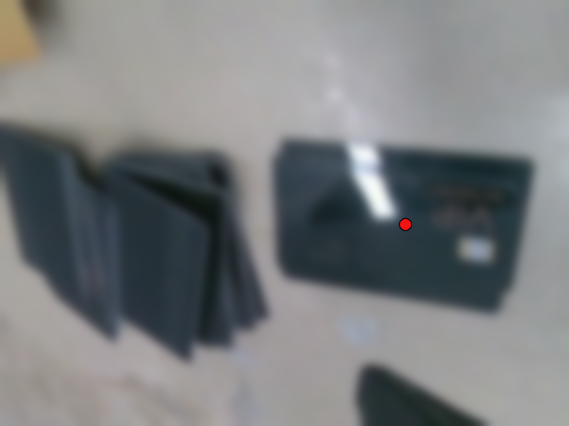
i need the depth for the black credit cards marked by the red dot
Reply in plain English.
8.9 inches, roughly.
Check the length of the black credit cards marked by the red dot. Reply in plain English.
3.5 inches.
